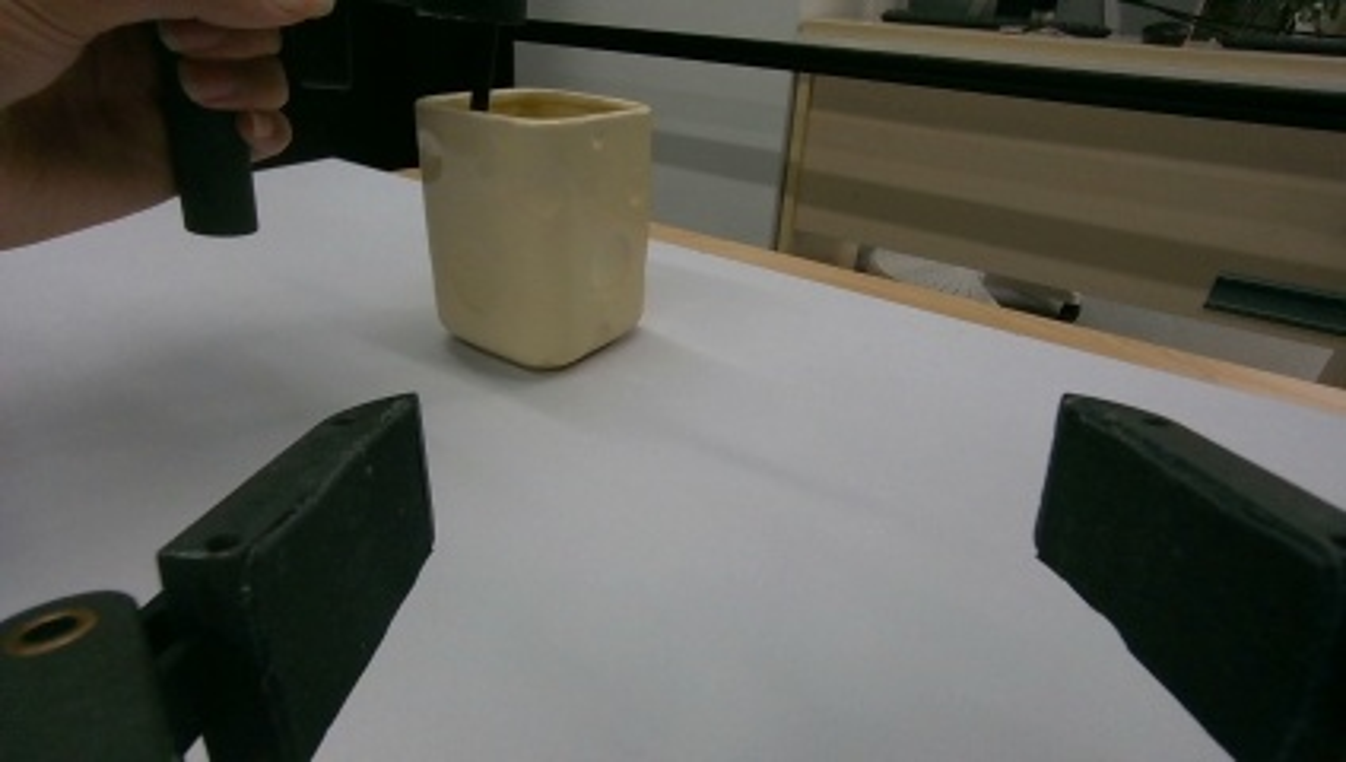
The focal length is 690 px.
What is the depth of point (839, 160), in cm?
143.9
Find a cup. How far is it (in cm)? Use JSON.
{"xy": [534, 166], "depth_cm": 26.2}
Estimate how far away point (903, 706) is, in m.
0.174
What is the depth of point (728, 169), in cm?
154.6
